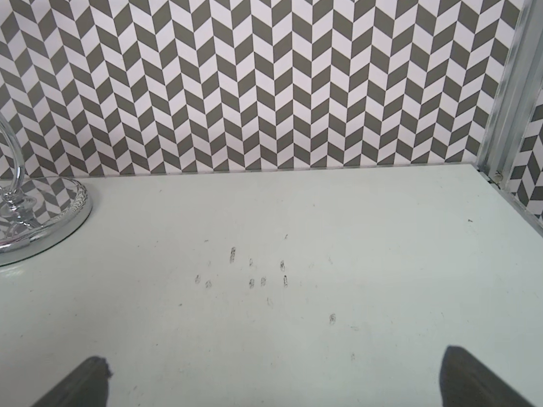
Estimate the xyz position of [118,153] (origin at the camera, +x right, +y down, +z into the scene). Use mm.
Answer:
(-228, -70, 467)

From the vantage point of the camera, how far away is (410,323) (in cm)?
27.3

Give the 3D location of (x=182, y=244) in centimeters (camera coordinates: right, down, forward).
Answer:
(-9.4, 4.0, 34.4)

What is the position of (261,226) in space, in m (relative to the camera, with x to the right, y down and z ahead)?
(-0.012, 0.023, 0.369)

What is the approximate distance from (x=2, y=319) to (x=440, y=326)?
1.172 feet

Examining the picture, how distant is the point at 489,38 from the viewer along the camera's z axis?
16.12 inches

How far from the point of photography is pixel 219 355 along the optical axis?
0.246 m

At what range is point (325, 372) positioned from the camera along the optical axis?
23.6cm

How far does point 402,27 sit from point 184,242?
348 millimetres

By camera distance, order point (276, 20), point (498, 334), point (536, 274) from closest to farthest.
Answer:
point (498, 334)
point (536, 274)
point (276, 20)

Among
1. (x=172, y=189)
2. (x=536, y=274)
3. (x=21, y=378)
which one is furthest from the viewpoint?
(x=172, y=189)

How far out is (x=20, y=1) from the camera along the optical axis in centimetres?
36.2

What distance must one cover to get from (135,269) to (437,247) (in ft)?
0.987

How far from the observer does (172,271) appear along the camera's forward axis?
1.030 ft

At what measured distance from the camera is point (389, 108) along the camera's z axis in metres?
0.449

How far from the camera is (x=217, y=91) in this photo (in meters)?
0.427

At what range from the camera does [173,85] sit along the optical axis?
0.419 metres

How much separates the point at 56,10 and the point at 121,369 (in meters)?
0.390

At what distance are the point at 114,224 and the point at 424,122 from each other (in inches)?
16.53

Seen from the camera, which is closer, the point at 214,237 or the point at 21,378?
the point at 21,378

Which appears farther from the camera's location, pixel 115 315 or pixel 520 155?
pixel 520 155

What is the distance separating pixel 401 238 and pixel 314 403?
192mm

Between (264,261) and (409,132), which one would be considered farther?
(409,132)
